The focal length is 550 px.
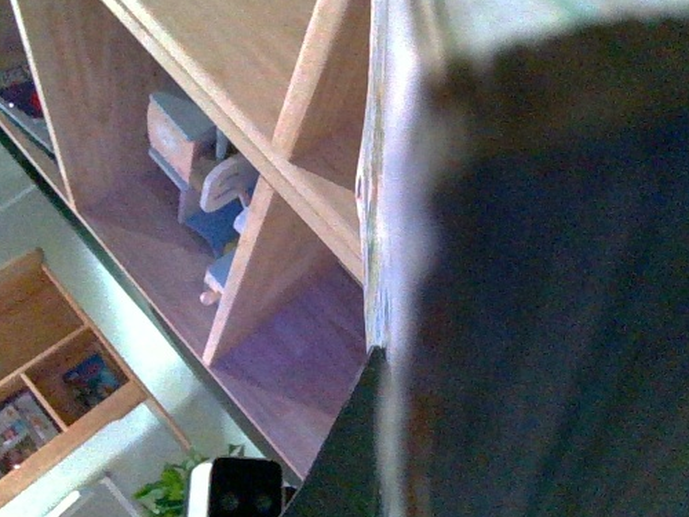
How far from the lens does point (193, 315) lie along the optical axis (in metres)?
0.824

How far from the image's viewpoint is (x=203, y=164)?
57.5 centimetres

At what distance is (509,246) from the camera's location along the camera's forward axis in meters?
0.080

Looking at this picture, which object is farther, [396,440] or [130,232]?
[130,232]

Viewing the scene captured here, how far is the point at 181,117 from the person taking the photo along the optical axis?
0.544 meters

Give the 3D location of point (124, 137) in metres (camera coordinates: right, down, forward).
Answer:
(-0.303, -0.168, 0.760)

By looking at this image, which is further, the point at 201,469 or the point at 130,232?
the point at 130,232

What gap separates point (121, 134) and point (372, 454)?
769 mm

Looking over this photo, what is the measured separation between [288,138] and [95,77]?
43.0 cm

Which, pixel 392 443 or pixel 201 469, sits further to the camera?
pixel 201 469

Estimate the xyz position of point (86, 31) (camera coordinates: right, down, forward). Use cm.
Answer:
(-26.7, -23.5, 56.5)

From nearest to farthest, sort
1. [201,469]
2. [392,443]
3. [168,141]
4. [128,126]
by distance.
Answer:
1. [392,443]
2. [201,469]
3. [168,141]
4. [128,126]

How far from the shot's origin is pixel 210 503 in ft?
0.933

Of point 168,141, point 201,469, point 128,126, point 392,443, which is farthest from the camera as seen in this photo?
point 128,126

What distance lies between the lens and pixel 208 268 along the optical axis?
774 millimetres

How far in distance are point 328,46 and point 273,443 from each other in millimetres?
666

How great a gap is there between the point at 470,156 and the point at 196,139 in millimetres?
499

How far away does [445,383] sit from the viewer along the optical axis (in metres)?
0.084

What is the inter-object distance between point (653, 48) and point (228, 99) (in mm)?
282

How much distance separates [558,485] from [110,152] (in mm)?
801

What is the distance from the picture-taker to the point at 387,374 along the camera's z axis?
8.9cm

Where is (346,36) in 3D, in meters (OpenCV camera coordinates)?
(0.001, -0.102, 0.250)

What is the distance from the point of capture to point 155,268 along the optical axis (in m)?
0.837
